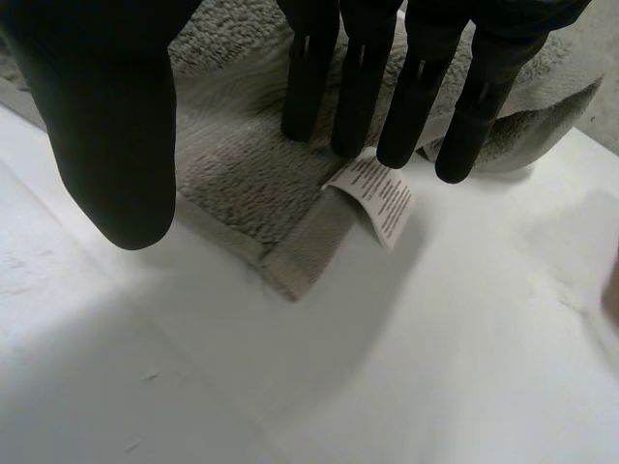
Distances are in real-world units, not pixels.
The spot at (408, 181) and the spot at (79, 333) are 16.7 cm apart.
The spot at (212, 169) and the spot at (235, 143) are 1.5 cm apart.
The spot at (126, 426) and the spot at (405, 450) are 7.6 cm apart.
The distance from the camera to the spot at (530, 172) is 29.1 cm.
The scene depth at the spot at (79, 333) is 9.5 cm.
